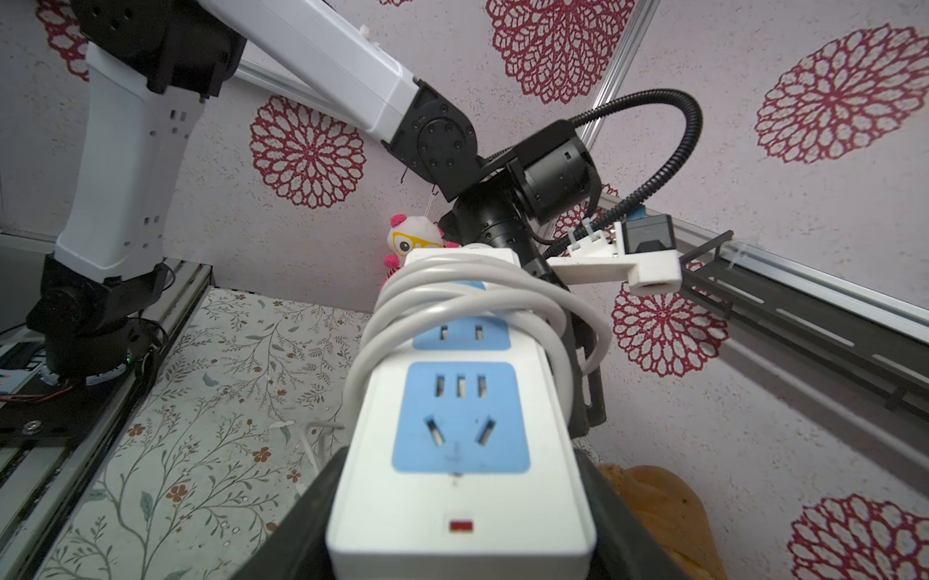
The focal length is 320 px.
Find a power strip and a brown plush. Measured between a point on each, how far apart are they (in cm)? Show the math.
Power strip: at (462, 500), depth ≈ 6.9 cm
Brown plush: at (656, 494), depth ≈ 44.2 cm
Gap across the image ≈ 34.8 cm
Depth gap = 44.2 - 6.9 = 37.3 cm
Total distance = sqrt(gap across the image^2 + depth gap^2) = sqrt(34.8^2 + 37.3^2) = 51.0 cm
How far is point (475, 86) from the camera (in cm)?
71.4
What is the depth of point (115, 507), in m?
0.296
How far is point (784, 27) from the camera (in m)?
0.525
